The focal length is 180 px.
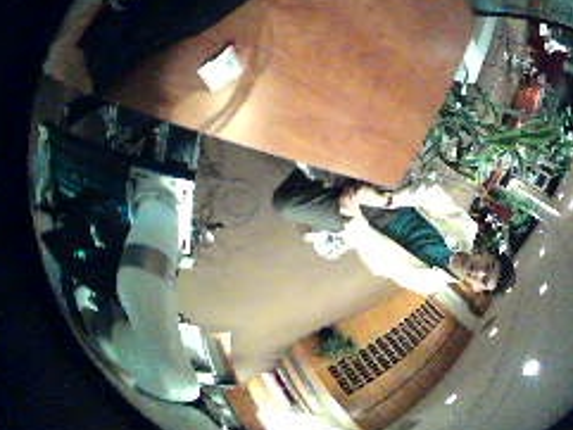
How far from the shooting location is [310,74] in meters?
0.205

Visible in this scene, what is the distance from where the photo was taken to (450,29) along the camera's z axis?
134mm

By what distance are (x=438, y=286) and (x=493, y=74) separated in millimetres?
3339

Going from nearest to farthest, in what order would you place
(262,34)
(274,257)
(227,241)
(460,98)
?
(262,34)
(460,98)
(227,241)
(274,257)

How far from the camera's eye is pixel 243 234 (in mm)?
1412

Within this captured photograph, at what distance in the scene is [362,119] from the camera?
27.1cm

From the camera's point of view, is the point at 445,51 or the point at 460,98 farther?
the point at 460,98

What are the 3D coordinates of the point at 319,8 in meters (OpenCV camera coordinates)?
(0.017, -0.273, 0.136)

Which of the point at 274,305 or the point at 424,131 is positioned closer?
the point at 424,131

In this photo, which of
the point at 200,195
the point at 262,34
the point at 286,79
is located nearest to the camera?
the point at 262,34

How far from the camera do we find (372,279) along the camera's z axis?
310.0 cm

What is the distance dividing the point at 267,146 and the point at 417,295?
19.423 feet

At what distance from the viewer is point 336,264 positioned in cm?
221.4

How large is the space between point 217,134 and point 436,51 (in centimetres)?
47.7

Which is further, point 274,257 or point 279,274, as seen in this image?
point 279,274

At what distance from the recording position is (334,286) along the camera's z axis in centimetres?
261.4

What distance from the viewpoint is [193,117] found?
0.710ft

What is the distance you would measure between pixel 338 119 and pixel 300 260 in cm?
172.3

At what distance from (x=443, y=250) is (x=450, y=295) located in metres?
5.906

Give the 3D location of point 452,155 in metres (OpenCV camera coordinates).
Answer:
(2.117, -0.659, 1.540)

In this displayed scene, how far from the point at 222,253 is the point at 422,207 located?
1.421 metres

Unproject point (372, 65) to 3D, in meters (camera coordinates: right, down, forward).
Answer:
(0.127, -0.246, 0.202)

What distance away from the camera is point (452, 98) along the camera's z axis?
41.4cm
